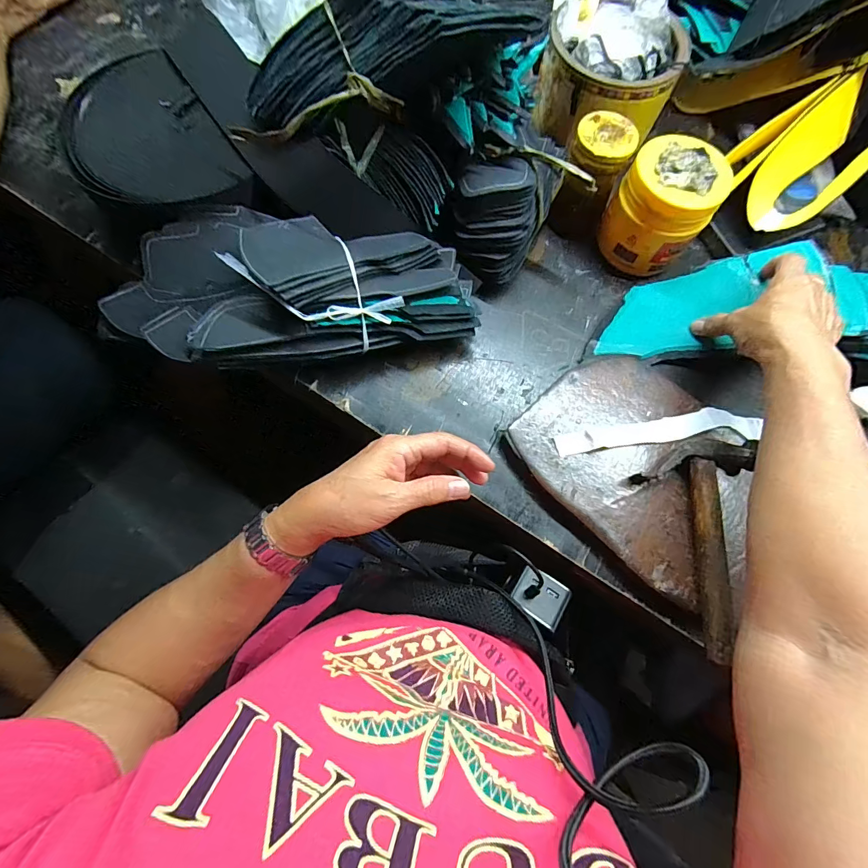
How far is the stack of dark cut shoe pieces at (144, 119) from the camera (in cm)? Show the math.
Opposite edges: (71, 169), (250, 169)
Real size ≈ 17.7 cm
Apparent size = 250 − 71 = 179 px
Focal length ≈ 410 px
Distance = focal length × real size ÷ apparent size = 410 × 17.7 ÷ 179 = 40.5 cm
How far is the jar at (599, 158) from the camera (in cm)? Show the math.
Opposite edges: (620, 113), (556, 233)
Real size ≈ 14.5 cm
Apparent size = √((620 − 556)² + (233 − 113)²) = 136 px
Distance = focal length × real size ÷ apparent size = 410 × 14.5 ÷ 136 = 43.7 cm
